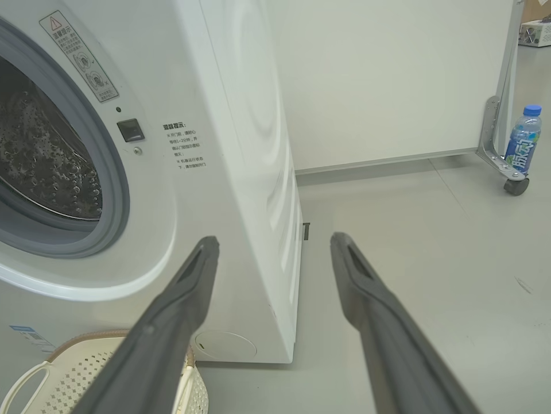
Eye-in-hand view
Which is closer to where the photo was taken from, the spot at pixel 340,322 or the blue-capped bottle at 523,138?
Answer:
The spot at pixel 340,322 is closer to the camera.
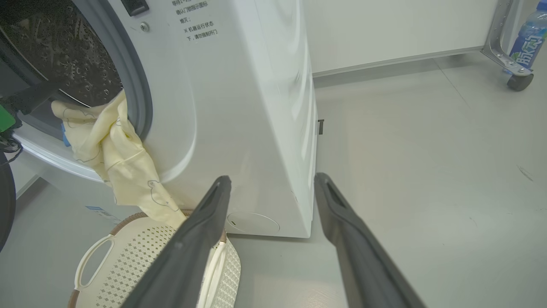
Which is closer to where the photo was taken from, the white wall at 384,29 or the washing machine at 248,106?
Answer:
The washing machine is closer to the camera.
